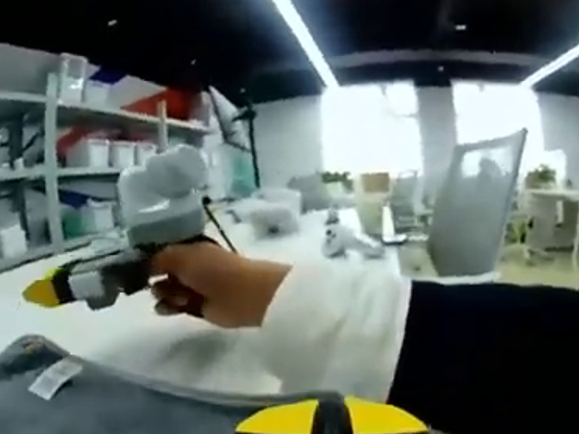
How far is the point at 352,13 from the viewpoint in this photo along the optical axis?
3.390m

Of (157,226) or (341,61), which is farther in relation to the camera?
(341,61)

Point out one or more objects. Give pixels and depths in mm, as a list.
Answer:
- small white tag (55,377): 204 mm

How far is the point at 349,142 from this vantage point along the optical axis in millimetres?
5623

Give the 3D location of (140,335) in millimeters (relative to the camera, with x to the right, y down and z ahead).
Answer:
(-167, 124, 320)

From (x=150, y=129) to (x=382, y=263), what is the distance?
12.787ft

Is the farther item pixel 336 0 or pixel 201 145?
pixel 201 145

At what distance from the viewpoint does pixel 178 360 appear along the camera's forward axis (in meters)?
0.263

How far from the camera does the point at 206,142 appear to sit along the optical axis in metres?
4.994

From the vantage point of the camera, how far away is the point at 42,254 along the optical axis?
6.438ft

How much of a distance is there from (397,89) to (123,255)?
584.2 cm

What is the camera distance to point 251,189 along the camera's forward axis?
2082 mm

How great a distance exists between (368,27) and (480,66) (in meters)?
2.197

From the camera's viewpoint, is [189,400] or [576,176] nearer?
[189,400]

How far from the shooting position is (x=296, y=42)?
4136 millimetres

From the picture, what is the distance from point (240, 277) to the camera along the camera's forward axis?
250 millimetres

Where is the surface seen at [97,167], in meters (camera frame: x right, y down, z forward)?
(-1.740, -0.487, 2.595)

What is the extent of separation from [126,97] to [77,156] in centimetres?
151.3
